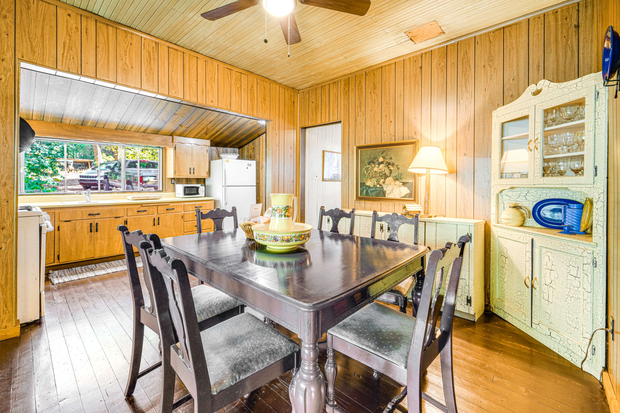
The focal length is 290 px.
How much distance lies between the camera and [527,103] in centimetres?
233

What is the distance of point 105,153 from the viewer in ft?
16.2

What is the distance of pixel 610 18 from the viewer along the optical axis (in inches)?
74.2

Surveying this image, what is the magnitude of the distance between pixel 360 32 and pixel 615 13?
6.23 ft

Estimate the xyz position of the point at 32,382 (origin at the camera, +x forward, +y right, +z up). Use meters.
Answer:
(1.70, -1.64, -1.04)

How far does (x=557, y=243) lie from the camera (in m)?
2.06

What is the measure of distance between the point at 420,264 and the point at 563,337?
4.13 feet

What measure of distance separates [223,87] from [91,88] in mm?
1753

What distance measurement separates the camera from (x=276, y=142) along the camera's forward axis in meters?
4.43

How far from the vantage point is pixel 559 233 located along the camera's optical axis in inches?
83.8

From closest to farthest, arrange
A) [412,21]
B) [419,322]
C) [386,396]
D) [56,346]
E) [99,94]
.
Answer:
[419,322]
[386,396]
[56,346]
[412,21]
[99,94]

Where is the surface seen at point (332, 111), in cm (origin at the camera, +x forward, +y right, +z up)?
(424, 33, 140)

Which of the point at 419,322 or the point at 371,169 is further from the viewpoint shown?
the point at 371,169

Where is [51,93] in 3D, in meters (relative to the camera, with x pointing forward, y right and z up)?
(3.73, -3.35, 1.46)

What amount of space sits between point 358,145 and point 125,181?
418 centimetres

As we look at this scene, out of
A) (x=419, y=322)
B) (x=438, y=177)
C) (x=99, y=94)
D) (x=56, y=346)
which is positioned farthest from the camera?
(x=99, y=94)

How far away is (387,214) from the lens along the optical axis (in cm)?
233

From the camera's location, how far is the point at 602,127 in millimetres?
1834

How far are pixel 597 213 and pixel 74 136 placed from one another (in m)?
6.09

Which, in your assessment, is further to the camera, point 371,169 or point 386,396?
point 371,169

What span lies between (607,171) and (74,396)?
11.2ft

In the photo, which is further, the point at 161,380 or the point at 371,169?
the point at 371,169

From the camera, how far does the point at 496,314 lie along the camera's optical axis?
267cm
